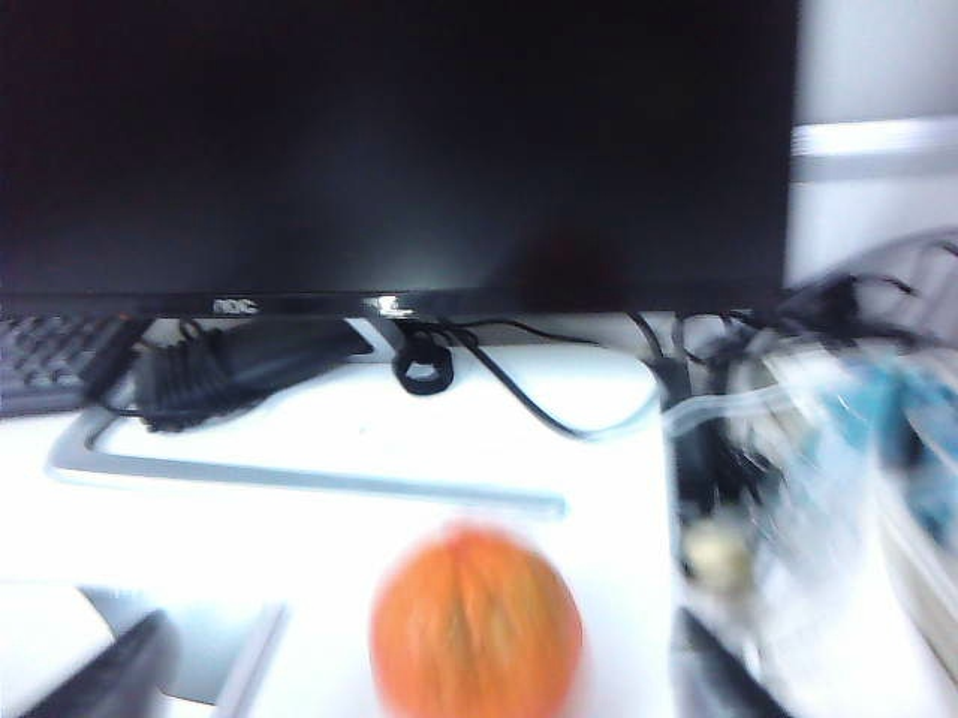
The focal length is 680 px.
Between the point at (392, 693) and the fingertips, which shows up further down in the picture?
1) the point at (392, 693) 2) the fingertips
1
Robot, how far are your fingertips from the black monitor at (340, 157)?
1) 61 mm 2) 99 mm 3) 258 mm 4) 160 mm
3
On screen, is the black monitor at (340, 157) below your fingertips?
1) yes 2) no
2
